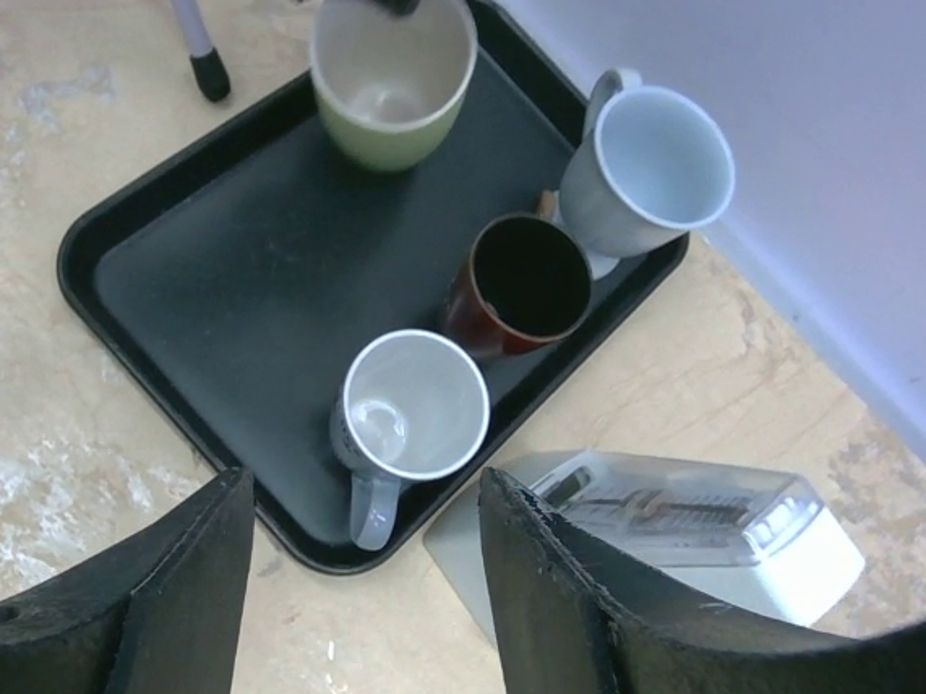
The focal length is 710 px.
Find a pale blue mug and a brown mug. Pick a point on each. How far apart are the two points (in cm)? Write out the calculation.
Pale blue mug: pixel (649, 159), depth ~ 41.1 cm
Brown mug: pixel (527, 279), depth ~ 38.6 cm
Gap in the image plane ~ 10.8 cm
Depth gap = 41.1 - 38.6 = 2.5 cm
Straight-line distance = sqrt(gap in the image plane**2 + depth gap**2) = sqrt(10.8**2 + 2.5**2) = 11.1 cm
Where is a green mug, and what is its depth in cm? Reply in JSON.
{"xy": [393, 83], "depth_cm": 41.1}
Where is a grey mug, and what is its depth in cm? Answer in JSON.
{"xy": [415, 406], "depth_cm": 37.9}
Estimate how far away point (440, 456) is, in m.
0.339
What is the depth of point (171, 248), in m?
0.398
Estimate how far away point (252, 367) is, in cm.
39.4
